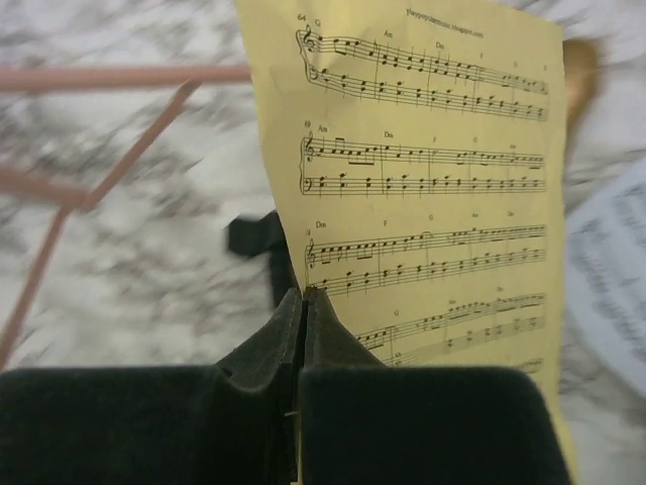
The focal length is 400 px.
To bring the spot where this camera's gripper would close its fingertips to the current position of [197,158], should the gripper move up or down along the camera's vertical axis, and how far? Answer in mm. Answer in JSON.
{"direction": "up", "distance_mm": 101}

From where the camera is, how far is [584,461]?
29.1 centimetres

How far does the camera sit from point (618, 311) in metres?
0.296

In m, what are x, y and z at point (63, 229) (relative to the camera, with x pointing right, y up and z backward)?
(-0.256, 0.015, -0.381)

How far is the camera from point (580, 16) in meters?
0.331

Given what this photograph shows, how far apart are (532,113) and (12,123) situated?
0.487 meters

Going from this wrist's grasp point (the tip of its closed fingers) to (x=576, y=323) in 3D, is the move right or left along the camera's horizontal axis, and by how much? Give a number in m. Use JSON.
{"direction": "right", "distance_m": 0.199}

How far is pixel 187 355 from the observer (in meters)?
0.347

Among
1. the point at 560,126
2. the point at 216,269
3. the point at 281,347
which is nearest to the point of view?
the point at 281,347

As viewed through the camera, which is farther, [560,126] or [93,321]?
[93,321]

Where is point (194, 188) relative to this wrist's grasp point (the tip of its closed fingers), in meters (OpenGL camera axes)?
(-0.116, 0.072, -0.216)

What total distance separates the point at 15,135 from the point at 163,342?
26.9 cm

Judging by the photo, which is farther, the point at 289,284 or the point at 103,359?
the point at 103,359

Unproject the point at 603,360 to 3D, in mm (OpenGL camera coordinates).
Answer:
(211, -87, -297)

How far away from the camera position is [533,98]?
10.58 inches

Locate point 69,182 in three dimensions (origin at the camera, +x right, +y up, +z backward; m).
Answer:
(-0.254, 0.062, -0.387)

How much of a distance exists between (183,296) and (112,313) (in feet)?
0.235

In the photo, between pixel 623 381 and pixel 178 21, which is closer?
pixel 623 381

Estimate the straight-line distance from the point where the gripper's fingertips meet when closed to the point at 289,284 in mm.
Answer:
164

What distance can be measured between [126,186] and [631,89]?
44.8cm

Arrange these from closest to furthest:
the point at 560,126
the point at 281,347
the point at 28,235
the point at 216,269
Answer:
the point at 281,347
the point at 560,126
the point at 216,269
the point at 28,235

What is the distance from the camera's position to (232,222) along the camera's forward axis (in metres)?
0.344

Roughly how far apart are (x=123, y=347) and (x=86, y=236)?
11.2cm

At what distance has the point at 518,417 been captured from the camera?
0.098 ft

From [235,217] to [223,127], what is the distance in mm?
87

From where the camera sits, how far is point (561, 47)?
0.286 metres

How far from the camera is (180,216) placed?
36.4cm
